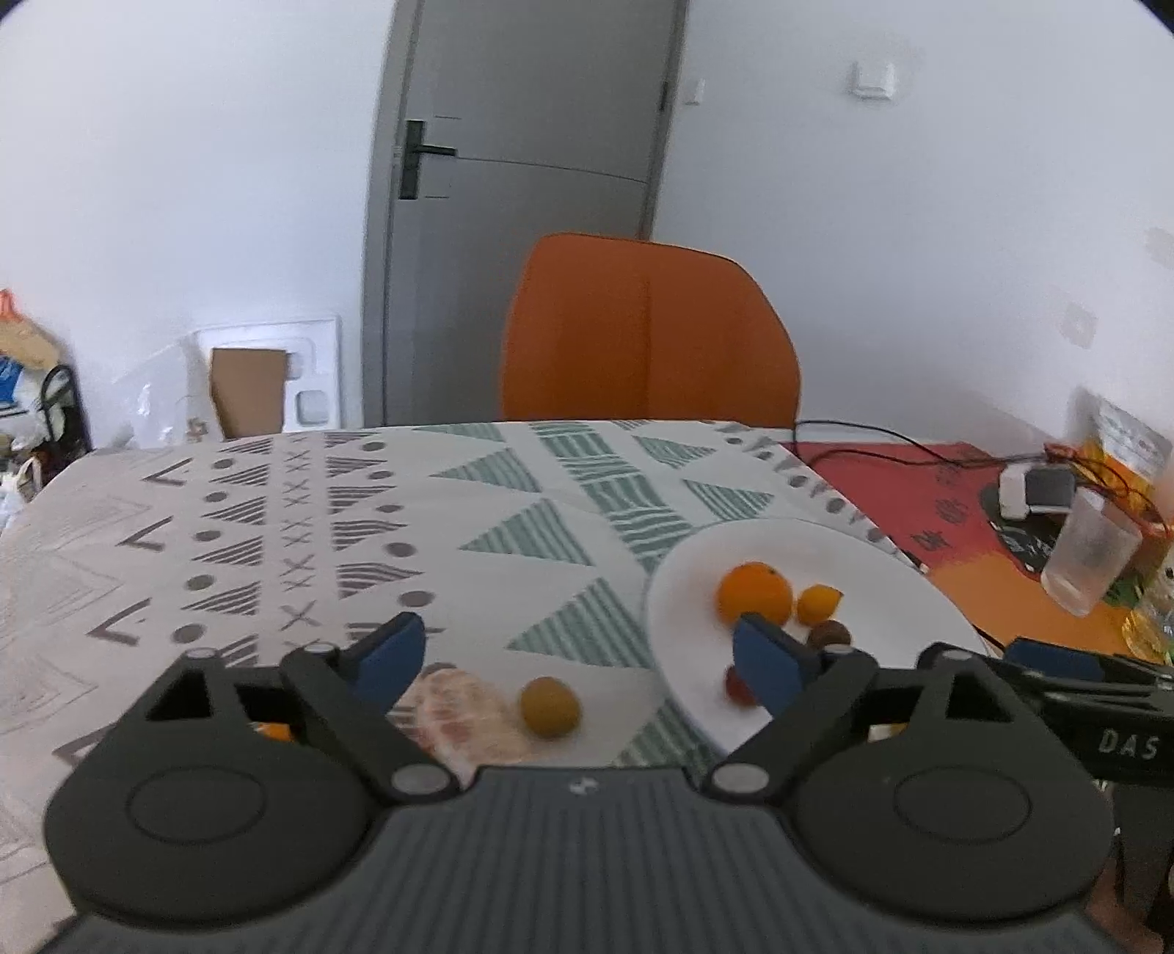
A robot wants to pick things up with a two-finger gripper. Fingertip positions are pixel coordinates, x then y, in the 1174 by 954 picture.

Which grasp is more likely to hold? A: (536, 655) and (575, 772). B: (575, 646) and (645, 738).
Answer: A

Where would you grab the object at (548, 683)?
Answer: [[494, 702], [605, 718]]

